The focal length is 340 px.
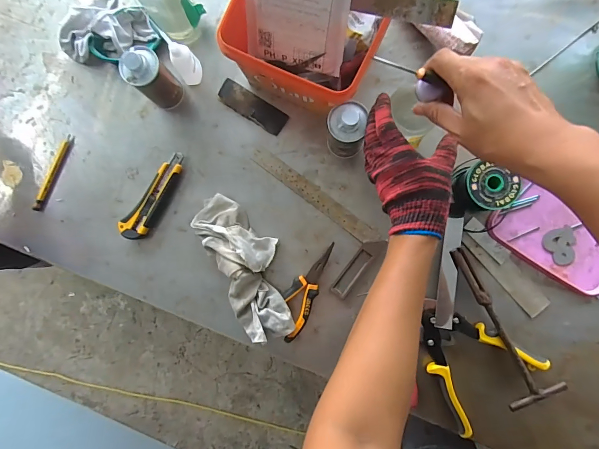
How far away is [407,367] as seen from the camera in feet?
1.130

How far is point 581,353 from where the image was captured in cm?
49.3

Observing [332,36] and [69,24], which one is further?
[69,24]

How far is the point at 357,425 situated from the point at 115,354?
128.2cm

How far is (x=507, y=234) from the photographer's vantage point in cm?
50.4

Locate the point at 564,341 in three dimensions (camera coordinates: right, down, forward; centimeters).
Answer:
(38.8, 17.1, 49.5)

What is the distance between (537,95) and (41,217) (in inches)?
26.85

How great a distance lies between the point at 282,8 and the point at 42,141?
442 mm

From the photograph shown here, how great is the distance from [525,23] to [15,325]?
1.827 meters

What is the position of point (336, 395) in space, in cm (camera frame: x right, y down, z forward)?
(3.4, 16.1, 32.0)

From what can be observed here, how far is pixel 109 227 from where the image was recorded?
54.4cm

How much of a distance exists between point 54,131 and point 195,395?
42.65 inches

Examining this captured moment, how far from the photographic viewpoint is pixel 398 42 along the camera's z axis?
532 mm

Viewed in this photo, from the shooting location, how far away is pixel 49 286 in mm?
1348

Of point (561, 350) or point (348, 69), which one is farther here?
point (561, 350)

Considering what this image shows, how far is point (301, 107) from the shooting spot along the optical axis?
538 millimetres

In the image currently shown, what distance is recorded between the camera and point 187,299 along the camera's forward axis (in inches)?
21.08

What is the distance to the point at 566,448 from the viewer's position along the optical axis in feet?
1.603

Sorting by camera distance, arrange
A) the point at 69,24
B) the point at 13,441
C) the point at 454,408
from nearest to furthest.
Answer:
1. the point at 454,408
2. the point at 69,24
3. the point at 13,441

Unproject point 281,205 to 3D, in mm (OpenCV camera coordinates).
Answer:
(-28, -30, 532)

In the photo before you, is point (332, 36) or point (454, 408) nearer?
point (332, 36)

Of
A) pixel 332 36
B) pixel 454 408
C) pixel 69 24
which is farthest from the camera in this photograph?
pixel 69 24

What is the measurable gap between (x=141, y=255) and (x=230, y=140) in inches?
9.09
